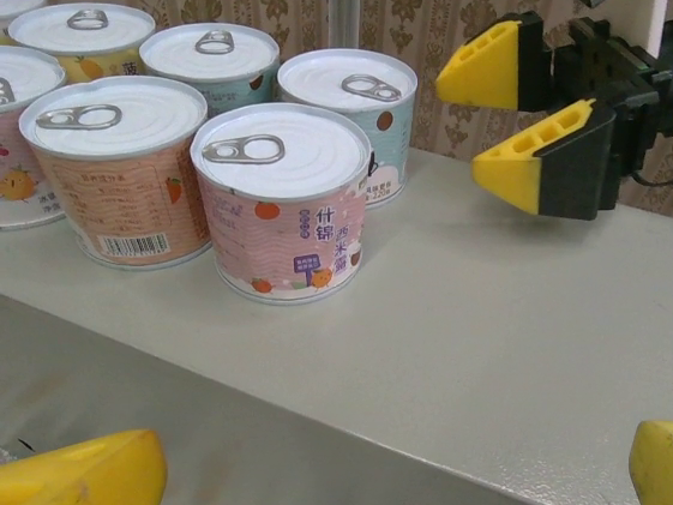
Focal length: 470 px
Q: If the pink can at (30, 73) and the pink-labelled can at (281, 166) were swept rightward together in the camera's view, which of the pink-labelled can at (281, 166) or the pink can at (30, 73) would be at the back, liable to be bumped from behind?
A) the pink can B) the pink-labelled can
A: A) the pink can
Q: Turn this picture upside down. Is the pink-labelled can at (281, 166) then on the left or right of the pink can at (30, 73)?
A) left B) right
A: A) left
